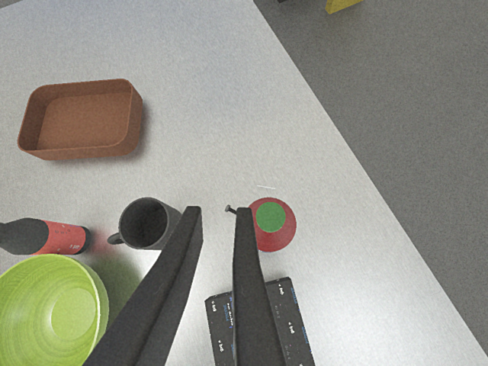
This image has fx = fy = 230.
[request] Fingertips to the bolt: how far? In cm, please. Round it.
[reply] 33 cm
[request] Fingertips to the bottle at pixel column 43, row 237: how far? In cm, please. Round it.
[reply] 38 cm
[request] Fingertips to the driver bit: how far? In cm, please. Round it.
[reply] 35 cm
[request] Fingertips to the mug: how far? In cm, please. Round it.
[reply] 39 cm
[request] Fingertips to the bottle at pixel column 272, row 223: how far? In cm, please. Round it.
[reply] 14 cm
